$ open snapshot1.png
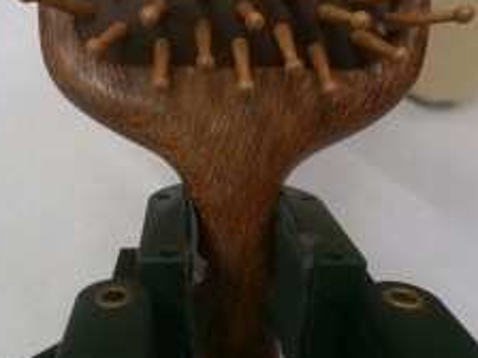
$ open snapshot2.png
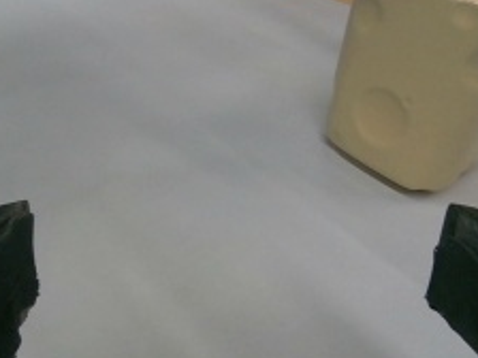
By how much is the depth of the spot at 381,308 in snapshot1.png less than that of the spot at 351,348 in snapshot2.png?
13.6 cm.
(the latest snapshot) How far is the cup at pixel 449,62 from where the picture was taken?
21.8 cm.
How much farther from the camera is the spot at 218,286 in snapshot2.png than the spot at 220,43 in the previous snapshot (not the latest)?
13.9 cm.
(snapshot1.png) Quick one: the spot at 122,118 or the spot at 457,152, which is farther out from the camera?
The spot at 457,152.
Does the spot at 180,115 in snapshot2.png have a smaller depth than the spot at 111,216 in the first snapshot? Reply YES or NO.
NO.
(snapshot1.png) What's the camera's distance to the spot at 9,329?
17.1 cm.
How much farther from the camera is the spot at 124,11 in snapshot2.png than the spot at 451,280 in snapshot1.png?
24.0 cm.
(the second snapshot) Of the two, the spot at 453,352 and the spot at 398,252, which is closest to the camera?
The spot at 453,352.
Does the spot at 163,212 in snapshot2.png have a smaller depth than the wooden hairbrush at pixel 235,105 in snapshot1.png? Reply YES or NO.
NO.
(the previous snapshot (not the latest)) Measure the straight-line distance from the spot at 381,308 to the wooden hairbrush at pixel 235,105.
4.0 cm.
